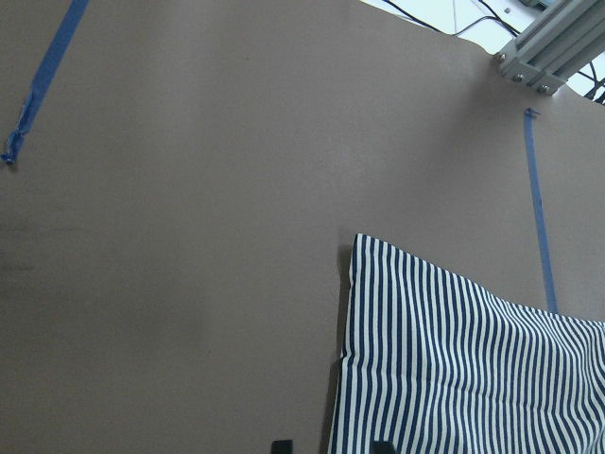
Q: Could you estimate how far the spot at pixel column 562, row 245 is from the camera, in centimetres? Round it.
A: 39 cm
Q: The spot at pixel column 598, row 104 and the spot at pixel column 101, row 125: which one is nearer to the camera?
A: the spot at pixel column 101, row 125
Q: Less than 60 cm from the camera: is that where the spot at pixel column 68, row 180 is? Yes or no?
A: yes
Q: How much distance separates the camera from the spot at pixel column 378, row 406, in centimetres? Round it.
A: 27 cm
